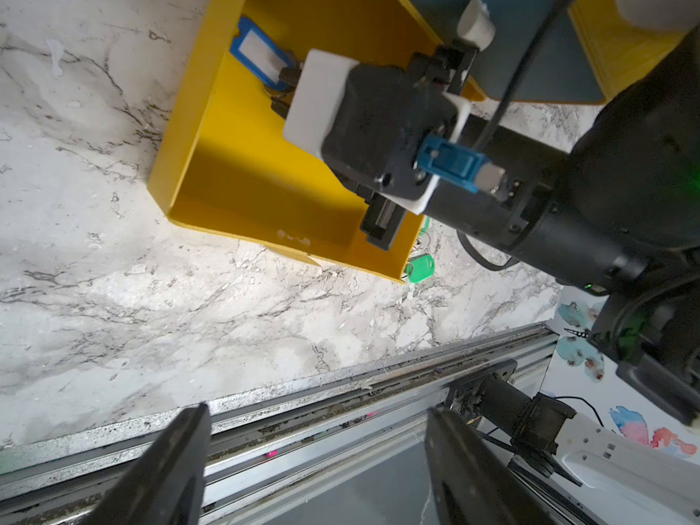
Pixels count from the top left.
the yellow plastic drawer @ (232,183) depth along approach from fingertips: 16.2cm
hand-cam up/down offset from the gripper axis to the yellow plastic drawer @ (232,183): up 0.3cm
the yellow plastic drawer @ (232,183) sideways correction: left 5.6cm
